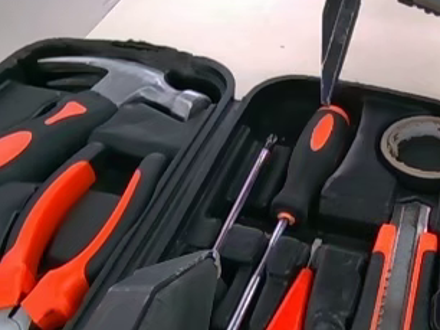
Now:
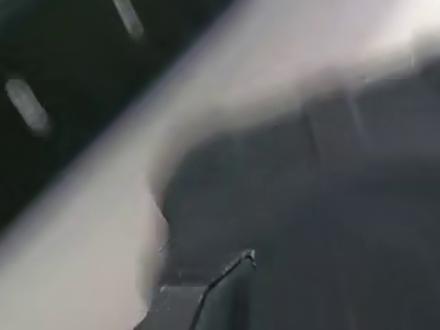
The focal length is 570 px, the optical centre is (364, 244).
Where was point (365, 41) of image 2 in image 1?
[119, 7]
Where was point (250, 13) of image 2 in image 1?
out of view
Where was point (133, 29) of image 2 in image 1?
out of view
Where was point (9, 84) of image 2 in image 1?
out of view
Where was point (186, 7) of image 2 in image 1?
out of view
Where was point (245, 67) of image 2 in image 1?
[4, 15]
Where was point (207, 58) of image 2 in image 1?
out of view
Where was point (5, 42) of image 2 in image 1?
out of view
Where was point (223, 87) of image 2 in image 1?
out of view
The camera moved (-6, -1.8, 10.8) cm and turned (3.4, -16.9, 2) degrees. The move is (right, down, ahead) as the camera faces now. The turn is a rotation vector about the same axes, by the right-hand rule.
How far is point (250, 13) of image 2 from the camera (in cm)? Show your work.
Same point in image 1: out of view, so can't triangulate
Depth by eye ≈ 43.5 cm
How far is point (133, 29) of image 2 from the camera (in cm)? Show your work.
Same point in image 1: out of view, so can't triangulate
Depth by eye ≈ 35.9 cm
